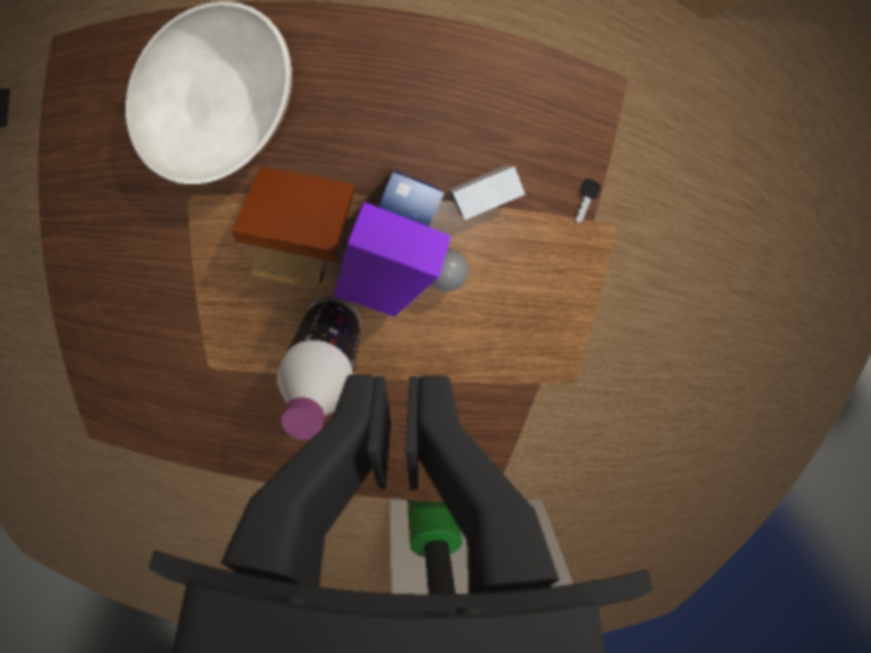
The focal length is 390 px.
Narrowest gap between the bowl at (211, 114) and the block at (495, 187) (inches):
6.6
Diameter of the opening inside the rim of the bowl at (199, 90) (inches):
6.6
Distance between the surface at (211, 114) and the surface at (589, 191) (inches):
15.6
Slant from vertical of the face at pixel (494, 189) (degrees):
90
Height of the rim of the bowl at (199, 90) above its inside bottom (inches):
1.8
